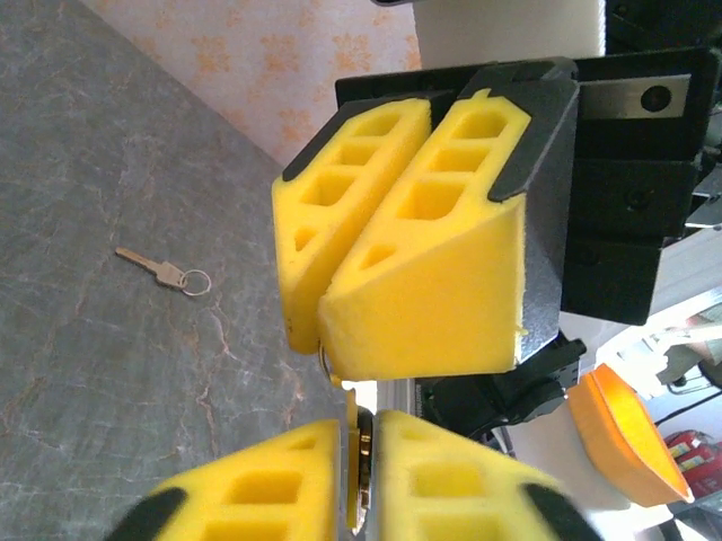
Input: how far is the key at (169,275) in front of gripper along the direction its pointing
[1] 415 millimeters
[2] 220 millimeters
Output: 2
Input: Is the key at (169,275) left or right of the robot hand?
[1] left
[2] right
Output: 1
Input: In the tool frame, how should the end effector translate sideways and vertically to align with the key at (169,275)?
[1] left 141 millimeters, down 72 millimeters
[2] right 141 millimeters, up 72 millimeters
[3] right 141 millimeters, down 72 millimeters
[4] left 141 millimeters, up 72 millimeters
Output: 1
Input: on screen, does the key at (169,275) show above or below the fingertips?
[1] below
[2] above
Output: 2
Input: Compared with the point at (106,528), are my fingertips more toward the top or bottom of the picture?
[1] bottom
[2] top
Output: 2
